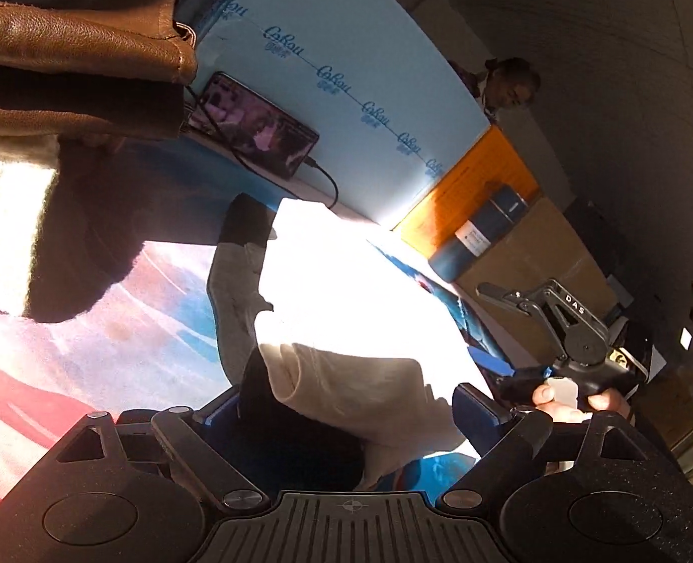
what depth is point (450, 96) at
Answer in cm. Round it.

It's 50 cm away.

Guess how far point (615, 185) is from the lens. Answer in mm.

Depth: 3700 mm.

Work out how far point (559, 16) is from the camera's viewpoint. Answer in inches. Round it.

Estimated at 79 in.

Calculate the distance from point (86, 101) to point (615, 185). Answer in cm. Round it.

Close to 511 cm.

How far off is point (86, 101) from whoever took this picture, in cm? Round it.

It's roughly 10 cm from the lens.

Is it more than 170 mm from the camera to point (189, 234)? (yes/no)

Yes.

